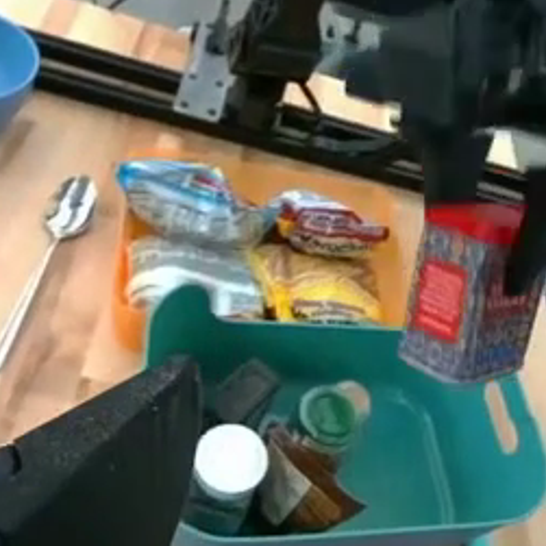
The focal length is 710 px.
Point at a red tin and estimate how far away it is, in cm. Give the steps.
Pixel: (468, 303)
Edge pixels: (458, 382), (493, 200)
Apparent span = sqrt((493 - 458)^2 + (382 - 200)^2) = 185 px
Real span ≈ 9.2 cm
Depth = focal length * real span / apparent span = 710 * 9.2 / 185 = 35.3 cm
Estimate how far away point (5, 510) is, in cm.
6.1
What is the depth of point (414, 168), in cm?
83.8
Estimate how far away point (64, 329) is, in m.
0.568
